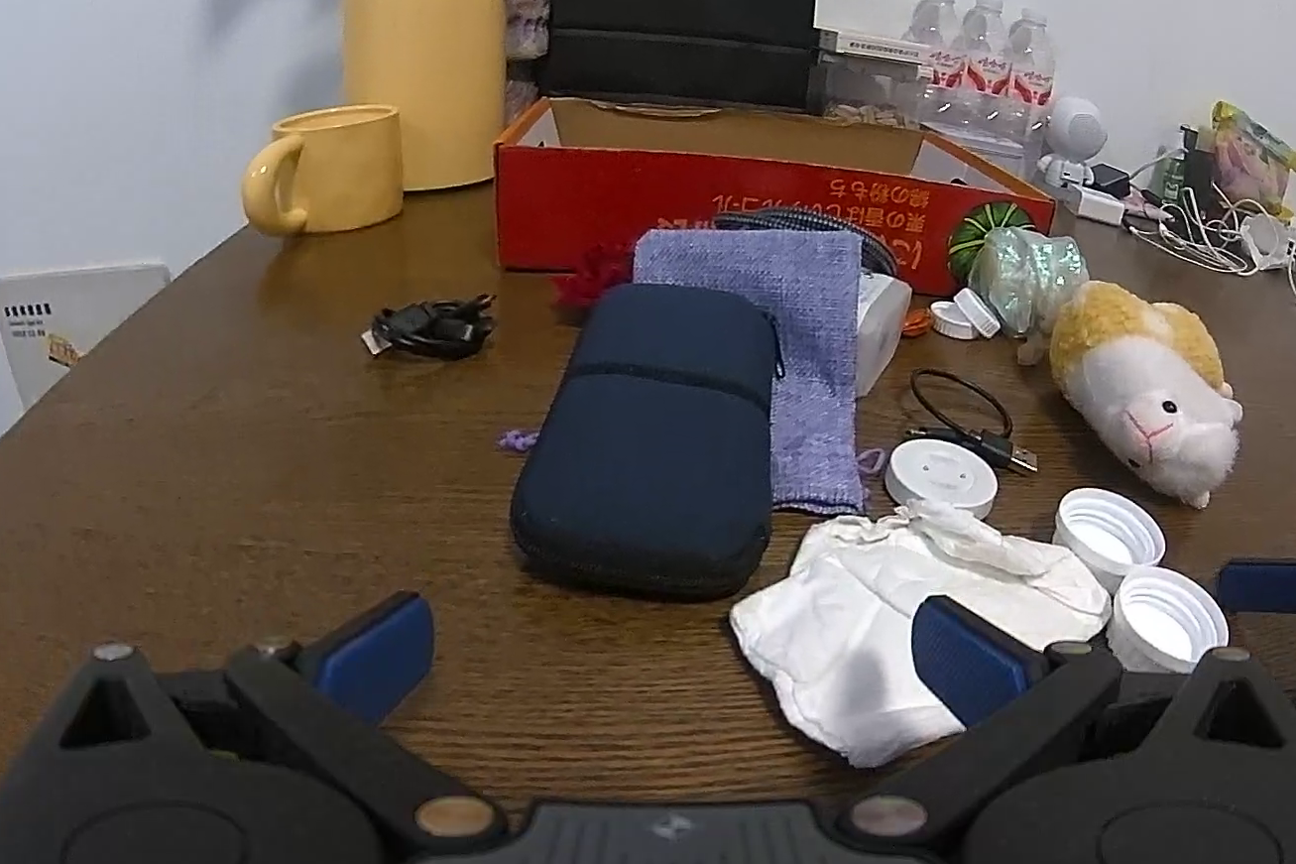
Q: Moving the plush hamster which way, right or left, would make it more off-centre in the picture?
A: right
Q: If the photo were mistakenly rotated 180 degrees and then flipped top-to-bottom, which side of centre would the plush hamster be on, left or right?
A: left
